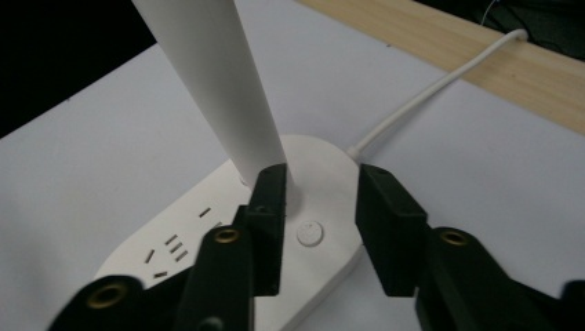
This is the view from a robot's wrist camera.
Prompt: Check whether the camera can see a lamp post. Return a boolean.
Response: true

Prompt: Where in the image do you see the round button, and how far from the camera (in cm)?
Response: 311,232, 16.1cm

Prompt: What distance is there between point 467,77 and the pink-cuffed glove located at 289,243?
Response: I don't see the pink-cuffed glove anywhere in the frame.

